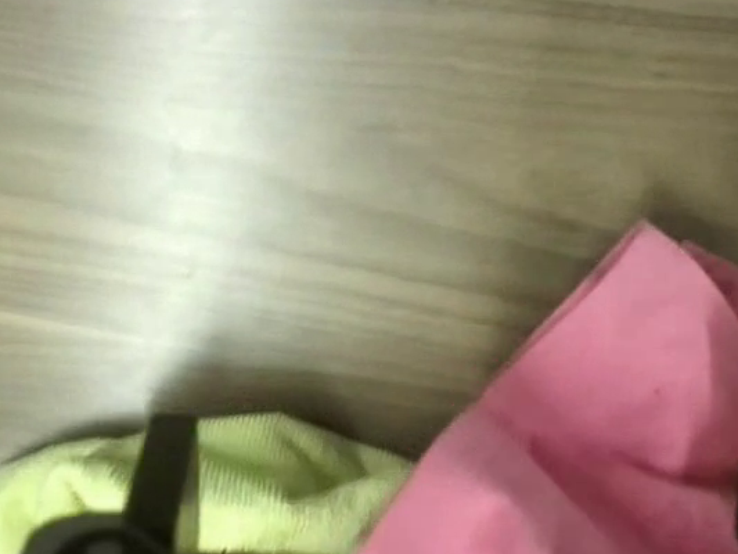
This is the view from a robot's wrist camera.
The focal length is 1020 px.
**From where this photo was taken, how far away is the spot at column 380, row 110? Tell me briefly.**
Maybe 0.35 metres.

**Give me the direct distance from the spot at column 324, row 144 to the spot at column 295, row 198. Tell me briefly.**
I'd say 0.02 metres.

**Relative to the camera, is the spot at column 445, row 526 nearer than the spot at column 71, row 173? Write 1 for yes and 0 for no.**
1

**Is the spot at column 295, row 198 nearer to the point the photo was taken from than the spot at column 155, row 521? Write 1 for yes and 0 for no.**
0

**What is the distance between the spot at column 726, row 194 and the spot at column 445, row 526, measured point to point? Tell me briefly.**
It's about 0.15 metres.

